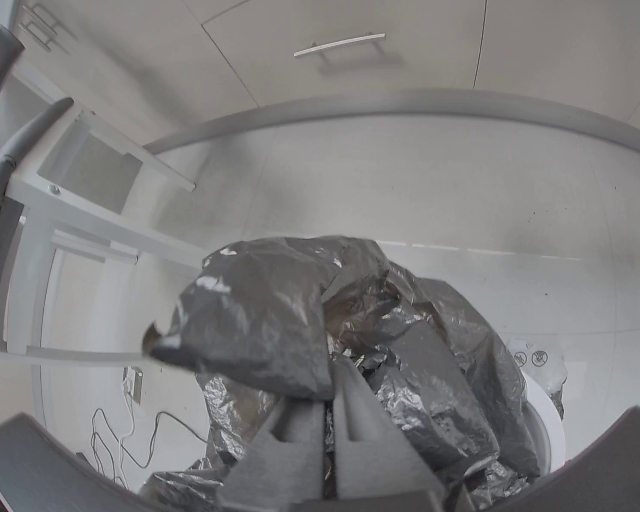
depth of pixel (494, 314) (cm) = 29.7
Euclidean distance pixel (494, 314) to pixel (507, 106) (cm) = 43.2
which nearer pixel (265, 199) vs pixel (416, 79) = pixel (416, 79)
